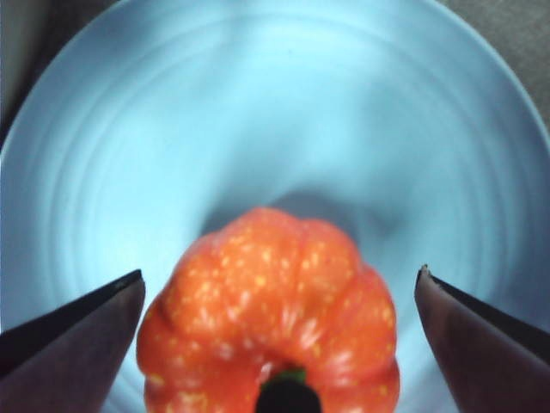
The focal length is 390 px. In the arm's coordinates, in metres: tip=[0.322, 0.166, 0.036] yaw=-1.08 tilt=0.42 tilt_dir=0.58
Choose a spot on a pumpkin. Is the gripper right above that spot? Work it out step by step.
Pumpkin: pixel (271, 310)
Spot straight below the gripper: (281, 280)
Offset right in the image ≈ -0.002 m
Offset up in the image ≈ -0.004 m
Image right, in the arm's axes = (cos(yaw), sin(yaw)) = (cos(-1.08), sin(-1.08)) = (0.471, -0.882)
Image up, in the arm's axes = (-sin(yaw), cos(yaw)) = (0.882, 0.471)
Move = offset right × image right + offset up × image up = -0.002 × (0.471, -0.882) + (-0.004) × (0.882, 0.471) = (-0.004, 0.000) m
Target = tip + move = (0.322, 0.166) + (-0.004, 0.000) = (0.318, 0.166) m
Length of the move = √((-0.004)² + 0.000²) = 0.004 m
Lined up (within 0.02 m)? 0.004 < 0.02, so yes
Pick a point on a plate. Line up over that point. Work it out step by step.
Plate: pixel (257, 103)
Spot straight below the gripper: (281, 280)
Offset right in the image ≈ -0.012 m
Offset up in the image ≈ 0.067 m
Image right, in the arm's axes = (cos(yaw), sin(yaw)) = (cos(-1.08), sin(-1.08)) = (0.471, -0.882)
Image up, in the arm's axes = (-sin(yaw), cos(yaw)) = (0.882, 0.471)
Move = offset right × image right + offset up × image up = -0.012 × (0.471, -0.882) + 0.067 × (0.882, 0.471) = (0.053, 0.042) m
Target = tip + move = (0.322, 0.166) + (0.053, 0.042) = (0.375, 0.208) m
Length of the move = √(0.053² + 0.042²) = 0.068 m
Already lined up (within 0.02 m)? 0.068 ≥ 0.02, so no
